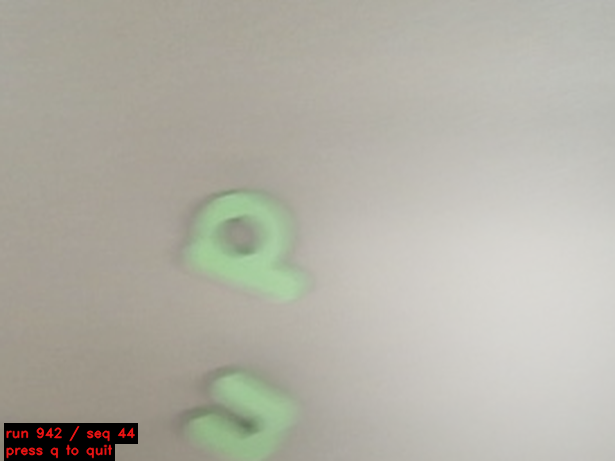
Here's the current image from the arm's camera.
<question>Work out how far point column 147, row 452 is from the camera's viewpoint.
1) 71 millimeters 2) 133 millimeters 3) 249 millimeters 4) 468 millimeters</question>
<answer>3</answer>
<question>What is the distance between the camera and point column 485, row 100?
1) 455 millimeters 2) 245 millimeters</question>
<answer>2</answer>
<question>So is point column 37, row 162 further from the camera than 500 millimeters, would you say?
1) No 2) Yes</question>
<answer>1</answer>
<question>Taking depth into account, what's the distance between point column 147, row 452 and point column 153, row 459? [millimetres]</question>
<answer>3 millimeters</answer>
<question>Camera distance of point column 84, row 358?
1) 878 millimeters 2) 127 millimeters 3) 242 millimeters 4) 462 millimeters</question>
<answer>3</answer>
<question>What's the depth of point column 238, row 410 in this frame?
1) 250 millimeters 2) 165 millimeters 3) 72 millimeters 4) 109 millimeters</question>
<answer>1</answer>
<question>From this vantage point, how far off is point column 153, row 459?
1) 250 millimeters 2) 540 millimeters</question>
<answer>1</answer>
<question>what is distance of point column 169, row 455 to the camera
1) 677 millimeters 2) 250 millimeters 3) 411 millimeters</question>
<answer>2</answer>
